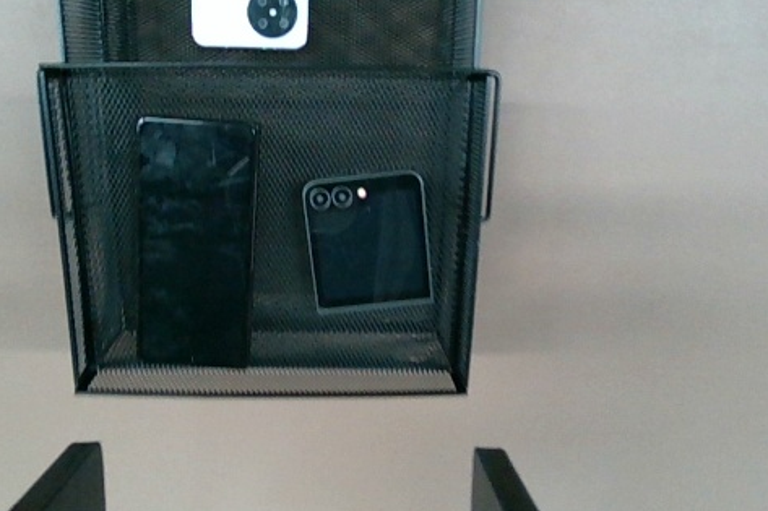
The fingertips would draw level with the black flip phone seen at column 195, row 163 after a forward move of 21.4 centimetres.
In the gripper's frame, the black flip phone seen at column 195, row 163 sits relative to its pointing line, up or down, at 7.7 centimetres up.
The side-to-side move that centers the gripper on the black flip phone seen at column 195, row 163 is 6.9 centimetres left.
